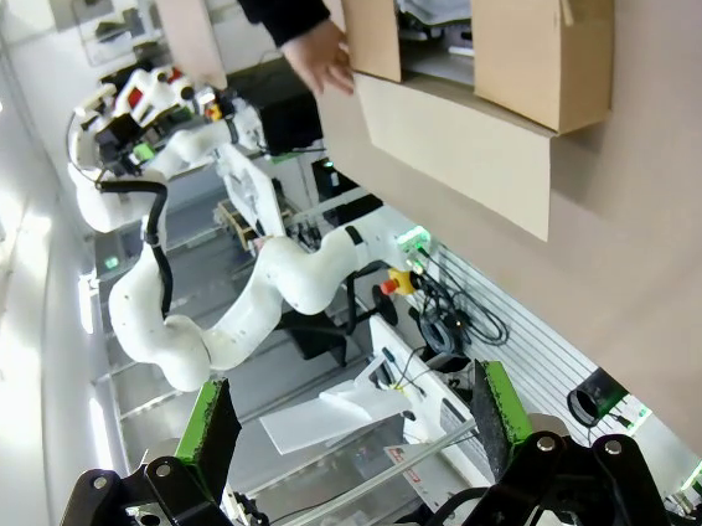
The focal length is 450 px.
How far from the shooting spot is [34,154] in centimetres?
477.9

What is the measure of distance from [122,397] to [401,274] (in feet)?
13.024

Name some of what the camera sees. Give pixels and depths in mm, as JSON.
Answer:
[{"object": "box", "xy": [520, 45], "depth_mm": 339}]

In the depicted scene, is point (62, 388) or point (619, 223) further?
point (62, 388)

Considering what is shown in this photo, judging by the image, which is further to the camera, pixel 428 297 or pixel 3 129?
pixel 3 129

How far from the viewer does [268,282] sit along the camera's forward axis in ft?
3.393

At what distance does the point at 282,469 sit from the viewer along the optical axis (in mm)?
3425

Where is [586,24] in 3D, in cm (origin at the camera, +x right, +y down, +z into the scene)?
(20.9, -21.2, 32.4)

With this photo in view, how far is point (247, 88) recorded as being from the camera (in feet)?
7.298

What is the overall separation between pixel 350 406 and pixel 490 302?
53.1cm

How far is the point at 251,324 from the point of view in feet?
3.397

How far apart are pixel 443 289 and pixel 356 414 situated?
0.428m

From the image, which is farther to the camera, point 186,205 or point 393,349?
point 186,205

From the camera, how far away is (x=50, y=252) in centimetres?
414.8

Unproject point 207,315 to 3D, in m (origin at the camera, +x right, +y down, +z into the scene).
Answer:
(-1.592, 0.582, 4.845)

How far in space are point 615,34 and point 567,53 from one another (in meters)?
0.092

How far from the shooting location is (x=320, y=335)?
10.003 feet

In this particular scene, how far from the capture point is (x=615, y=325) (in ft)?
1.661
